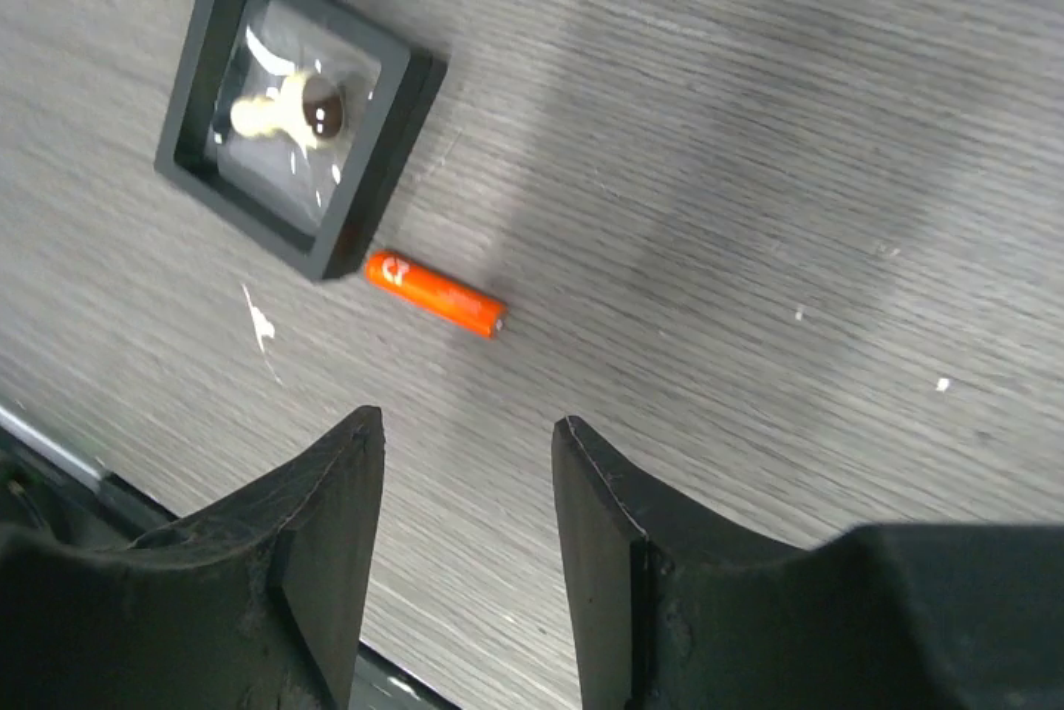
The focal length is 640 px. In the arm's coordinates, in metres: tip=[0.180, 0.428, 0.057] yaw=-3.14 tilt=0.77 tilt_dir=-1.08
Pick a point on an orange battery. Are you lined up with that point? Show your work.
Orange battery: pixel (438, 295)
Going straight down, the gripper lands at: (529, 386)
Error right in the image ~ -0.025 m
Error up in the image ~ 0.027 m
Image right, in the arm's axes = (cos(yaw), sin(yaw)) = (cos(-3.14), sin(-3.14)) = (-1.000, -0.002)
Image up, in the arm's axes = (-sin(yaw), cos(yaw)) = (0.002, -1.000)
Move = error right * image right + error up * image up = -0.025 * (-1.000, -0.002) + 0.027 * (0.002, -1.000) = (0.025, -0.027) m
Target = tip + move = (0.180, 0.428) + (0.025, -0.027) = (0.205, 0.401) m
Length of the move = sqrt(0.025**2 + (-0.027)**2) = 0.037 m
Lined up (within 0.02 m)? 0.037 >= 0.02, so no
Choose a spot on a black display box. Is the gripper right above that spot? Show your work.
Black display box: pixel (220, 159)
Going straight down, the gripper lands at: (529, 386)
Error right in the image ~ -0.099 m
Error up in the image ~ 0.066 m
Image right, in the arm's axes = (cos(yaw), sin(yaw)) = (cos(-3.14), sin(-3.14)) = (-1.000, -0.002)
Image up, in the arm's axes = (-sin(yaw), cos(yaw)) = (0.002, -1.000)
Move = error right * image right + error up * image up = -0.099 * (-1.000, -0.002) + 0.066 * (0.002, -1.000) = (0.099, -0.066) m
Target = tip + move = (0.180, 0.428) + (0.099, -0.066) = (0.279, 0.362) m
Length of the move = sqrt(0.099**2 + (-0.066)**2) = 0.119 m
Lined up (within 0.02 m)? 0.119 >= 0.02, so no
